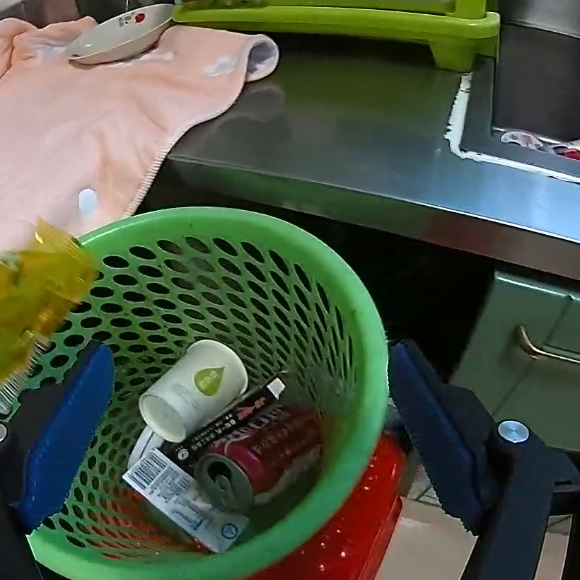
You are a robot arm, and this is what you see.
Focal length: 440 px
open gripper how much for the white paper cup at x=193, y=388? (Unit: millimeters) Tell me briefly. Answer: Probably around 59mm.
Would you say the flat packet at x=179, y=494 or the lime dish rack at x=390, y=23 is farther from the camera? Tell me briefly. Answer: The lime dish rack is the more distant one.
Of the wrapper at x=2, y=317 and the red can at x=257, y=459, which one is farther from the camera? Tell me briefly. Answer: The more distant is the red can.
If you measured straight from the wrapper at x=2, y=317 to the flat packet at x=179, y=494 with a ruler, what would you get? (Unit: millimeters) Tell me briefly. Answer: Just about 229mm.
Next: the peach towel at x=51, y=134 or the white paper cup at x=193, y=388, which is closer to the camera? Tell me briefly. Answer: The white paper cup is nearer the lens.
